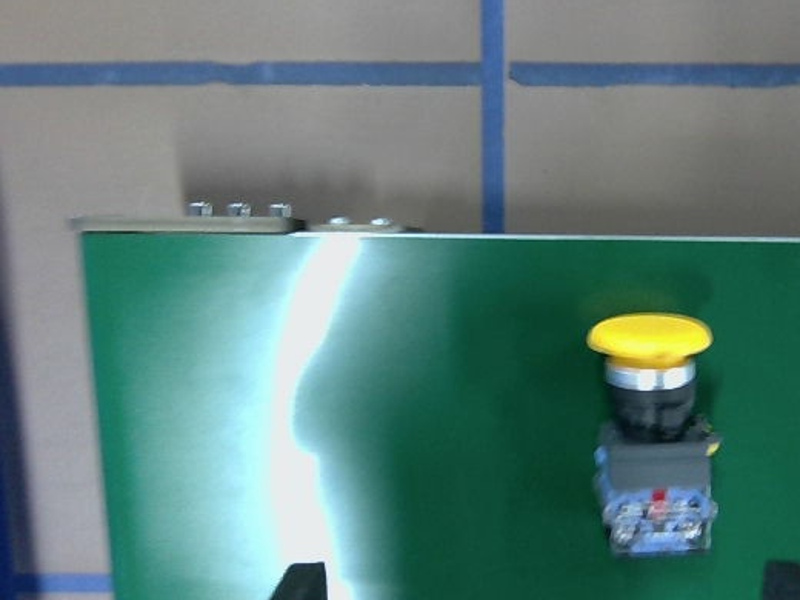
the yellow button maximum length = 42 mm
